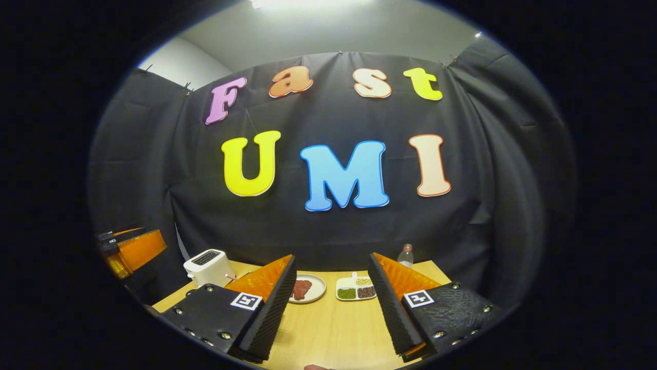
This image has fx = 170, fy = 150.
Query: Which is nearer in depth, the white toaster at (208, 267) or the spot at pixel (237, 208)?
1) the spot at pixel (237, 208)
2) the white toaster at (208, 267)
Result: 2) the white toaster at (208, 267)
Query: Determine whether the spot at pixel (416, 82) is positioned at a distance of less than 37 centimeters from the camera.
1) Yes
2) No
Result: 2) No
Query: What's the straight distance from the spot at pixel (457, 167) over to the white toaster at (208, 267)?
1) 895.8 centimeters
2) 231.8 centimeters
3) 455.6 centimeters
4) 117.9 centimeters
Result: 4) 117.9 centimeters
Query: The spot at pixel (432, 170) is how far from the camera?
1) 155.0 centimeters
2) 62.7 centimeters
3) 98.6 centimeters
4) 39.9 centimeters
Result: 2) 62.7 centimeters
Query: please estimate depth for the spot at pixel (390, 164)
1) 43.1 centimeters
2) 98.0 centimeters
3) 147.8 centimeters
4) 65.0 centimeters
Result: 4) 65.0 centimeters
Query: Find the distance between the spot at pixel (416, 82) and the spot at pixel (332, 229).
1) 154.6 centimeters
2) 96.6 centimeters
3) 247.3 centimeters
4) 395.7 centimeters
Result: 2) 96.6 centimeters
